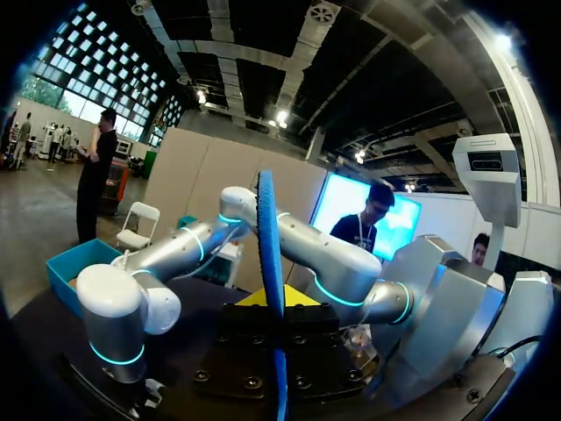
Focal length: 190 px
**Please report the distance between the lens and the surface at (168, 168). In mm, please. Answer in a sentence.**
From the viewpoint of this photo, the surface at (168, 168) is 2147 millimeters away.

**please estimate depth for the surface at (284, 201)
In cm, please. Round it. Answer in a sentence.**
The distance from the camera to the surface at (284, 201) is 220 centimeters.

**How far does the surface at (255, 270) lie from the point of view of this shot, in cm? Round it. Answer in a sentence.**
The z-distance from the camera to the surface at (255, 270) is 220 centimeters.

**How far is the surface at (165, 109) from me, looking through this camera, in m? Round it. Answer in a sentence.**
The estimated depth of the surface at (165, 109) from the camera is 5.88 meters.

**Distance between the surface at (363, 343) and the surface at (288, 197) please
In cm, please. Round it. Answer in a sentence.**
Taking depth into account, the surface at (363, 343) and the surface at (288, 197) are 199 centimeters apart.

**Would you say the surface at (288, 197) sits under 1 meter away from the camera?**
nope

